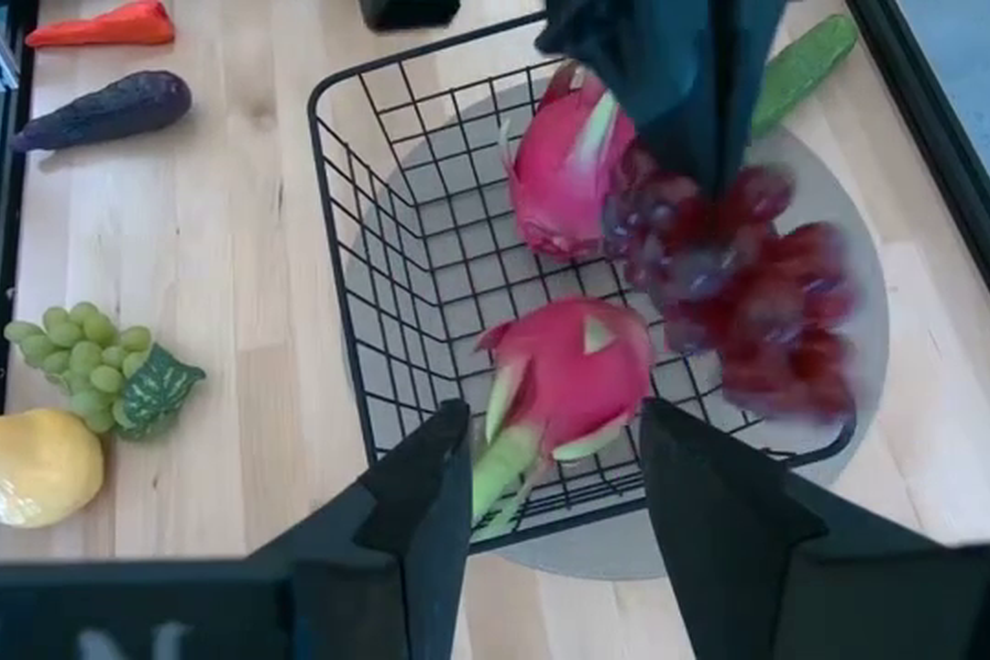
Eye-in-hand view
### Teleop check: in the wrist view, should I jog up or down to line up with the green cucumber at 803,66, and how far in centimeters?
Roughly 8.5 cm up.

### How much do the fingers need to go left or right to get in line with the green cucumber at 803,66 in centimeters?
Something like 21.1 cm to the right.

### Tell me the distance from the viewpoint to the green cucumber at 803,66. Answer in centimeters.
That's 42.8 cm.

